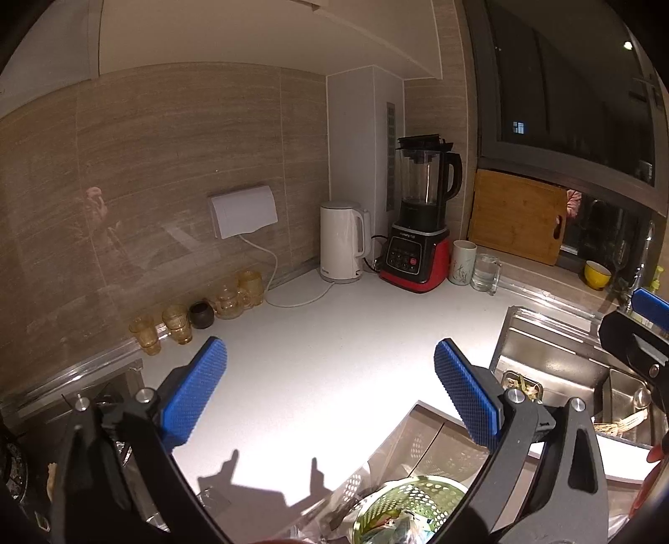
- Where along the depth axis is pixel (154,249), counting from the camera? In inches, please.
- Pixel (154,249) sits about 21.2 inches away.
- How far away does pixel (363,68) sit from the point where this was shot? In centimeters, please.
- 63.7 centimeters from the camera.
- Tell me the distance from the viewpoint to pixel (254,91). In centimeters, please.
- It's about 58.5 centimeters away.
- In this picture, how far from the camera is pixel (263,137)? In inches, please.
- I'd say 26.3 inches.
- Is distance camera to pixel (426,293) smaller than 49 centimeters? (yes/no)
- no
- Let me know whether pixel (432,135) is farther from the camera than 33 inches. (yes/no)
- no
